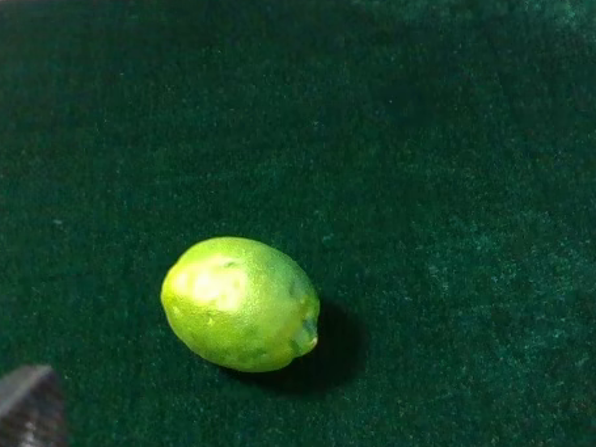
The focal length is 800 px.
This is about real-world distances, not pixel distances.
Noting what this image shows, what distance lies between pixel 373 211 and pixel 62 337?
19.2 cm

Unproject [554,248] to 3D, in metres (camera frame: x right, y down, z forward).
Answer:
(0.150, 0.015, 0.459)

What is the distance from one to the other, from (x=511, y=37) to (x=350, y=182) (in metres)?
0.189

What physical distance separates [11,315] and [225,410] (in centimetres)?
13.9

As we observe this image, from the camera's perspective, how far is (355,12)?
0.621 meters

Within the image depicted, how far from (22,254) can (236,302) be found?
17.0cm

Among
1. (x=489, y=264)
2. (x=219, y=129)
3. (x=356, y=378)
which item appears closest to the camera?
(x=356, y=378)

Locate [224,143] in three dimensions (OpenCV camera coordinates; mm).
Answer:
(-49, -54, 537)

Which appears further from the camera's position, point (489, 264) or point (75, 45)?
point (75, 45)

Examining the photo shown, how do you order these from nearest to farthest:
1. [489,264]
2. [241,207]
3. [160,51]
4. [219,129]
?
[489,264]
[241,207]
[219,129]
[160,51]

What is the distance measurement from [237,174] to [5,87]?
0.195m

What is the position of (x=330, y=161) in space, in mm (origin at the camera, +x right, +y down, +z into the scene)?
(21, -40, 518)

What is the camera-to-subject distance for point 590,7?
607mm

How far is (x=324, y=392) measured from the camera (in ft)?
1.354

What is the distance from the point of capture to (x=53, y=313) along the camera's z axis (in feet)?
1.504

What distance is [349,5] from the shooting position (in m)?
0.628

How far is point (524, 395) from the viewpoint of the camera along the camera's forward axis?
1.320 feet

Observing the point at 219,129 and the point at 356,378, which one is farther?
the point at 219,129

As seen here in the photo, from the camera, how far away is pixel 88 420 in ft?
1.359

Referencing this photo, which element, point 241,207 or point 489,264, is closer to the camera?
point 489,264

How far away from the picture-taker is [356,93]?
0.560 meters

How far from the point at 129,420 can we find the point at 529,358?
0.208 m

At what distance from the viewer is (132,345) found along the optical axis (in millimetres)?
440
